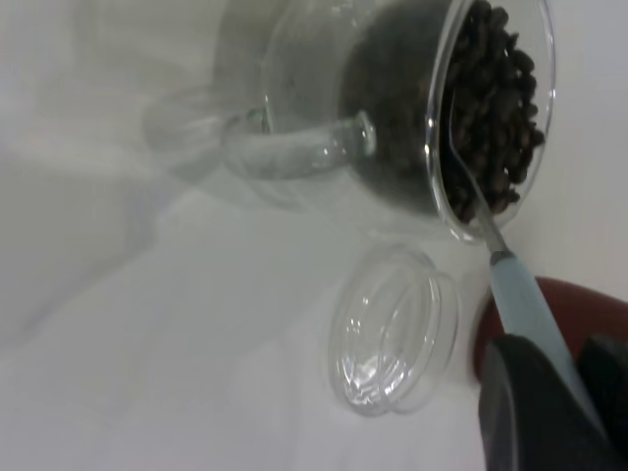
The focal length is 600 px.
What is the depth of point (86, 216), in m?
0.178
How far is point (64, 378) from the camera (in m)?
0.183
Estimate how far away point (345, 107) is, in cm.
19.4
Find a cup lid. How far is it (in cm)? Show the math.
Position in the image: (395, 321)
Endpoints: (369, 415), (416, 251)
Size in the image = sqrt((416 - 369)^2 + (415 - 251)^2) = 171 px
Physical size: about 9.0 cm
Depth = focal length * physical size / size in the image = 600 * 9.0 / 171 = 31.6 cm
